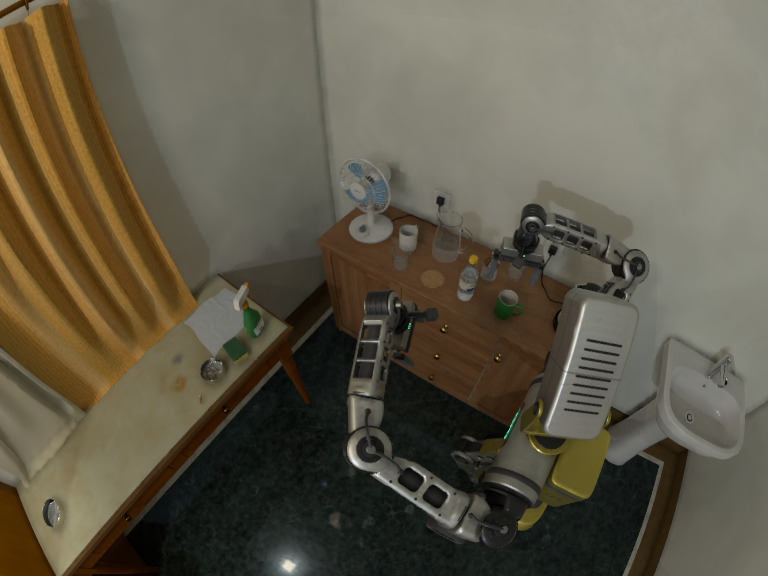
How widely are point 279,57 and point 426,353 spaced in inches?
60.71

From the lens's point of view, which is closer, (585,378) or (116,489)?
(585,378)

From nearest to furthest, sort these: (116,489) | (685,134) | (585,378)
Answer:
1. (585,378)
2. (685,134)
3. (116,489)

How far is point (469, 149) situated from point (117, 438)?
180.1 cm

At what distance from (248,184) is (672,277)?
1.846m

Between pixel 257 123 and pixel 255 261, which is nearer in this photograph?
pixel 257 123

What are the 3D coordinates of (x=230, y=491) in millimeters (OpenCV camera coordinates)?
(-833, 1104, 1536)

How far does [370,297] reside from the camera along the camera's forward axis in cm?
69.8

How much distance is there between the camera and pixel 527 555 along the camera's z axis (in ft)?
4.278

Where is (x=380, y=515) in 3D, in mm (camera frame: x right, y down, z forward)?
(-18, 1146, 1495)

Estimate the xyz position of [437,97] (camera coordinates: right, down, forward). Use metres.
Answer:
(0.210, -0.748, 1.216)

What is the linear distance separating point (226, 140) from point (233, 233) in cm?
44.2

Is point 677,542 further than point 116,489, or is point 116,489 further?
point 677,542

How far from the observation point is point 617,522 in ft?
4.381

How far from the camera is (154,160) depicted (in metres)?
0.989

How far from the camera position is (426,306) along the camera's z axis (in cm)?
144.3

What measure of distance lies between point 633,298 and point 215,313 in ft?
5.883

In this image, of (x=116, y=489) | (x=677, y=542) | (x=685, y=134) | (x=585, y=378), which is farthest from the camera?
(x=677, y=542)

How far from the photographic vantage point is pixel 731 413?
94.6 centimetres

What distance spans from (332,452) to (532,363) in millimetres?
1134

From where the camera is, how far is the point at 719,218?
0.790 meters

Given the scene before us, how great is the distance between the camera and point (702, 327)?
1.054 metres

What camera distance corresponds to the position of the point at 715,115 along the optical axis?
0.617 m
